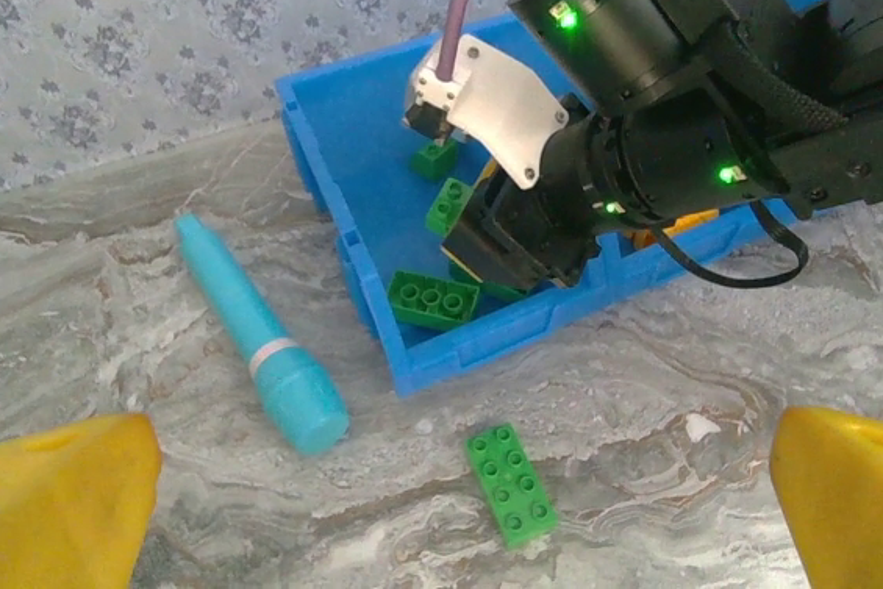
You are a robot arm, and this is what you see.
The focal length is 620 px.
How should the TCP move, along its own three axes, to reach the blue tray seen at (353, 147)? 91 millimetres to the left; 103 millimetres down; 429 millimetres forward
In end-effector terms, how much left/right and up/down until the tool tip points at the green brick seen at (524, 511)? 37 millimetres to the right; 232 millimetres down
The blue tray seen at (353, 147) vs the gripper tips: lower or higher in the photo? higher
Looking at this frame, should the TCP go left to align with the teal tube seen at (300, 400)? yes
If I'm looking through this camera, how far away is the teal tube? about 370 millimetres
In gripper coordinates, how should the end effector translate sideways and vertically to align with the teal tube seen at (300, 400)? 96 millimetres to the left; 189 millimetres down
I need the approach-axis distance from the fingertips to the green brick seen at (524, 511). about 174 millimetres
